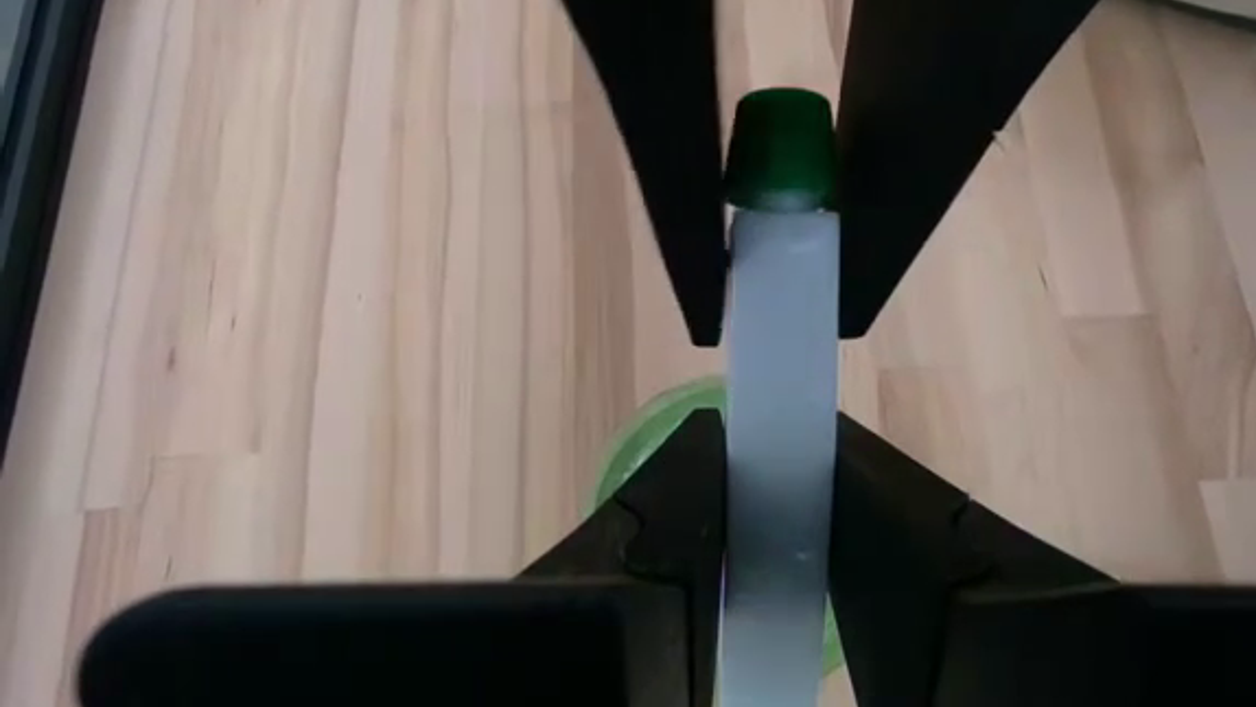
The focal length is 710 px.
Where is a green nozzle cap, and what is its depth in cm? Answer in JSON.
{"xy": [780, 165], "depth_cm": 8.7}
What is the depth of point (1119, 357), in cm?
33.2
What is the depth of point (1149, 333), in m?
0.336
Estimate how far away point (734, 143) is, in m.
0.092
